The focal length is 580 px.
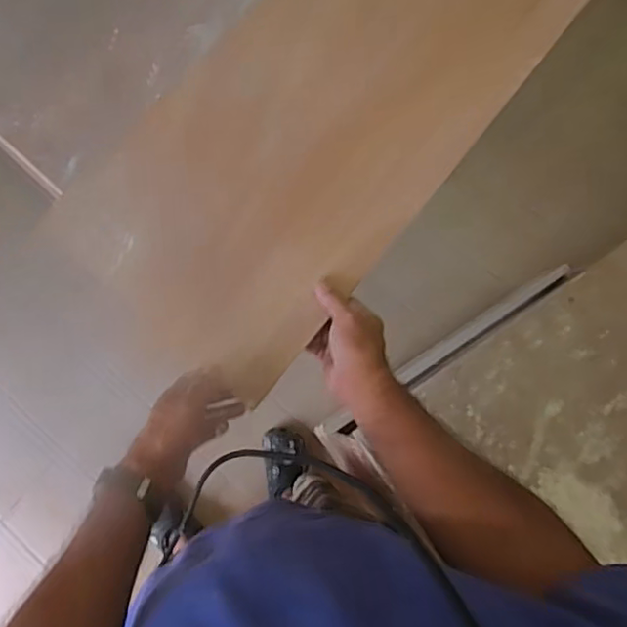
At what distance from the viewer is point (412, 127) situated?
0.65 metres

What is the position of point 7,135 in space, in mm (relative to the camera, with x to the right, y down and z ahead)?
(-356, -207, 614)

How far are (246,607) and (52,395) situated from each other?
1.13 meters

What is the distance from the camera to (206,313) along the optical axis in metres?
0.60

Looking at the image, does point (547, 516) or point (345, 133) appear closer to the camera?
point (547, 516)

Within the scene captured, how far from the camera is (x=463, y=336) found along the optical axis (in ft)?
4.06

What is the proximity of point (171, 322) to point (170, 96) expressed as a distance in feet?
0.87

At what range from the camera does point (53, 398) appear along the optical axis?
1.31 meters

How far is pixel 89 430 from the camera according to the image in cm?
132.9

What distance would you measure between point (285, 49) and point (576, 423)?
1.969 ft

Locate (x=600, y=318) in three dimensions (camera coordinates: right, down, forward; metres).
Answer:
(0.369, 0.002, 0.831)

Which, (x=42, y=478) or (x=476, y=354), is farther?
(x=42, y=478)

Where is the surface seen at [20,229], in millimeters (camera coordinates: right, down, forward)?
(-729, -209, 1336)

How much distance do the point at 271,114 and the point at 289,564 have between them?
45.8 centimetres

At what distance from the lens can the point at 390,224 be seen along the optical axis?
24.23 inches

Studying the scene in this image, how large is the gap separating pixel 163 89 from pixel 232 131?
104 millimetres

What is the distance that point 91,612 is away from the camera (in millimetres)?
404

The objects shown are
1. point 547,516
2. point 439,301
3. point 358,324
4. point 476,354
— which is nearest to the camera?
point 547,516

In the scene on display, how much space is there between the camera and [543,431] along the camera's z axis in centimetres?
81.8

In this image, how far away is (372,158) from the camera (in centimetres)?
62.6

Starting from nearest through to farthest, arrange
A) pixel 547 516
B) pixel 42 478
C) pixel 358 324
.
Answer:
1. pixel 547 516
2. pixel 358 324
3. pixel 42 478

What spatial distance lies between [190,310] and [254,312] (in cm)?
6.7

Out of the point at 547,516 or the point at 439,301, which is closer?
the point at 547,516
